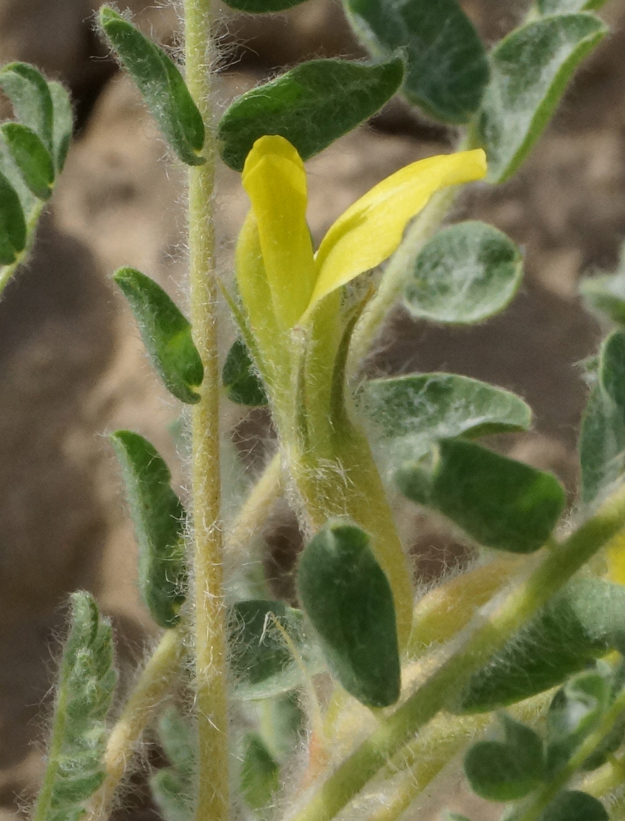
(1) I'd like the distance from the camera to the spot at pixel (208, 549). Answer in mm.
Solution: Approx. 76mm
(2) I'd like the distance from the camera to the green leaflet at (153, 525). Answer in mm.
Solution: Approx. 79mm
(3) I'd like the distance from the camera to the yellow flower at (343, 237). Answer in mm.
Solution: Approx. 66mm
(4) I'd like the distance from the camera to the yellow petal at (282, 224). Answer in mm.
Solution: Approx. 66mm
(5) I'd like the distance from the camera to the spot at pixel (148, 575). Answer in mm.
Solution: Approx. 79mm
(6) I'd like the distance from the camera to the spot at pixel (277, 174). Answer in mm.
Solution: Approx. 66mm
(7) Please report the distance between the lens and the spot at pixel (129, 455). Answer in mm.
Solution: Approx. 77mm
